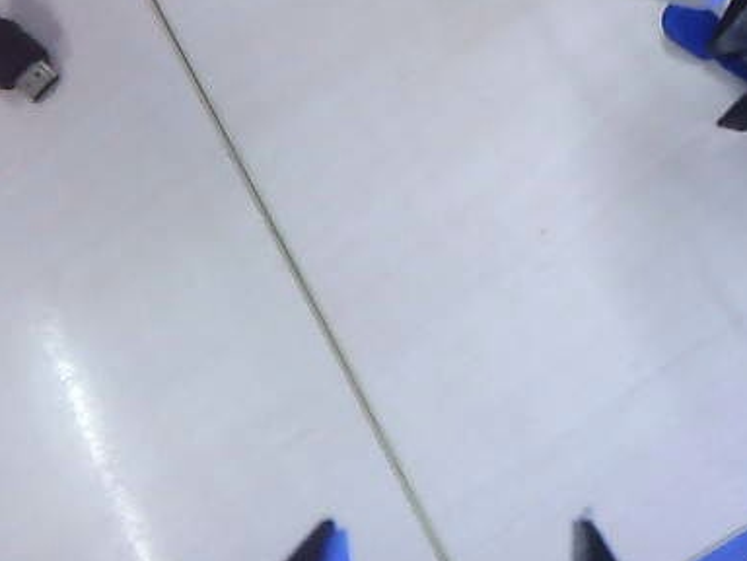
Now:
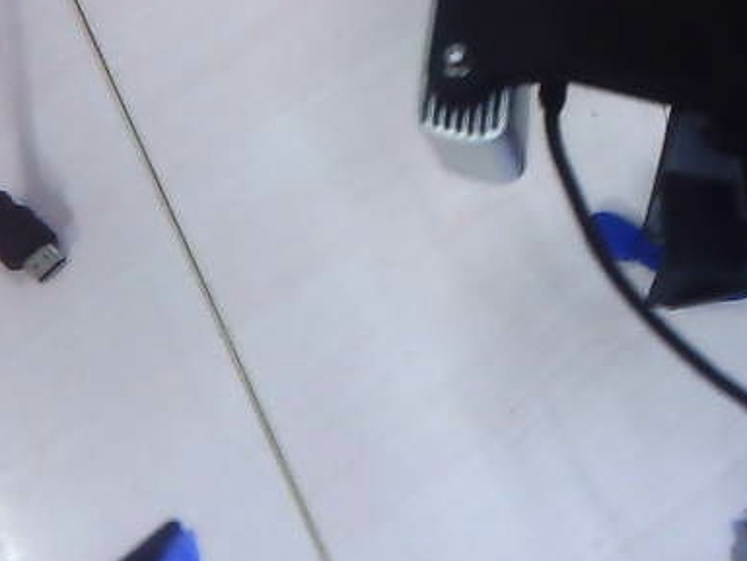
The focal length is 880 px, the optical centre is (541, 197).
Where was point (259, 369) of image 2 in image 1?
[274, 192]
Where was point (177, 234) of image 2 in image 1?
[176, 49]
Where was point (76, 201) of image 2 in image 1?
[65, 15]
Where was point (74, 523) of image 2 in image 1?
[93, 350]
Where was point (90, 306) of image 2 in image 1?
[90, 128]
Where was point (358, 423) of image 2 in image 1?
[382, 247]
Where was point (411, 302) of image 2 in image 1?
[433, 119]
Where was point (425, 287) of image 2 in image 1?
[447, 102]
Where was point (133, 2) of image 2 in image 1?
out of view
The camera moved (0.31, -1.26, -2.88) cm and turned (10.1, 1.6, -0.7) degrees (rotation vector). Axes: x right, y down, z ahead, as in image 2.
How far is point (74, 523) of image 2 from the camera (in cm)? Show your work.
Same point in image 1: (93, 350)
Lens distortion: small
With the camera's turn undone = (93, 350) rotated by (-10.1, -1.6, 0.7) degrees = (36, 514)
Shift in x = 36 - 74 = -38 px
Pixels from centre = 36 - 541 = -505 px
Depth = (focal length * move right - pixels from centre * move ahead) / shift = (880 * 0.31 - (-505) * (-2.88)) / (-38) = (272.8 - 1454.4) / (-38) = -1181.6 / (-38) = 31.1 cm
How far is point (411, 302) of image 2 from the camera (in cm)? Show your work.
Same point in image 1: (433, 119)
Lens distortion: small
With the camera's turn undone = (433, 119) rotated by (-10.1, -1.6, 0.7) degrees = (408, 273)
Shift in y = 273 - 302 = -29 px
Pixels from centre = 273 - 197 = 76 px
Depth = (focal length * move down - pixels from centre * move ahead) / shift = (880 * (-1.26) - 76 * (-2.88)) / (-29) = (-1108.8 - (-218.88)) / (-29) = -889.92 / (-29) = 30.7 cm
